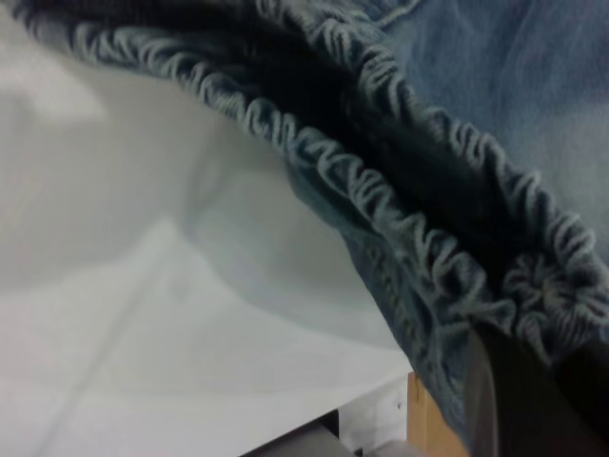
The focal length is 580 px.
Compute the depth of pixel (123,130) in camera coordinates.
roughly 236 mm
How far does pixel (176,195) sit from pixel (123,130)?
roughly 36 mm
Measure the straight-line distance from pixel (28,417) to pixel (111,157).
roughly 117 mm
